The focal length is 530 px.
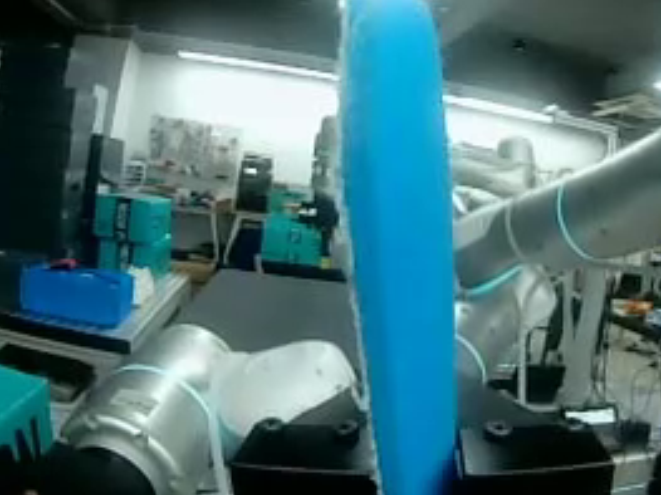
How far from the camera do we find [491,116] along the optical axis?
4914 millimetres

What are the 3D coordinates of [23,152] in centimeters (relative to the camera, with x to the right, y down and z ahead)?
(-111.4, -29.0, 166.3)

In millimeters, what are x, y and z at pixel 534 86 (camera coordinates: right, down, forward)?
(1983, -1563, 4779)

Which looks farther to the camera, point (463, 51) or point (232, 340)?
point (463, 51)

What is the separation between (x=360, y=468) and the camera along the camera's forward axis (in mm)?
81

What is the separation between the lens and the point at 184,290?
6.805 feet

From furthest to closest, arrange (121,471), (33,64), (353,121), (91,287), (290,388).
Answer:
(33,64) → (91,287) → (290,388) → (121,471) → (353,121)

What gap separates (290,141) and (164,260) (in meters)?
2.958

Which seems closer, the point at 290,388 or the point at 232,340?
the point at 290,388

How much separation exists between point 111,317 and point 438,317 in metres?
1.473

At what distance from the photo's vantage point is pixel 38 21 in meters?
4.583

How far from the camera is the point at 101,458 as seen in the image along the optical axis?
0.880 ft

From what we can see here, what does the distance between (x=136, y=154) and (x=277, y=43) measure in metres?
1.743

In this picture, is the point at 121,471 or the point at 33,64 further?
the point at 33,64

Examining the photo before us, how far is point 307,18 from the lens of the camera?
476.6cm

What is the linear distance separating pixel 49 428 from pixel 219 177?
4.502 meters

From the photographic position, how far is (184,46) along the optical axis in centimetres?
481.8

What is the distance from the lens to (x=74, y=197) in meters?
1.768

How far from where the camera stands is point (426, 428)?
0.074 meters

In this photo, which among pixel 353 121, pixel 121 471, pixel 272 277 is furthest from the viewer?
pixel 272 277

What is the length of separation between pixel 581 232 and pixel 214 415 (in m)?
0.326

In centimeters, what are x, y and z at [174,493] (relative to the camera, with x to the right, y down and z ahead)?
(-9.7, 14.8, 28.6)

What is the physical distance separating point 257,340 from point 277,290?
0.796 meters
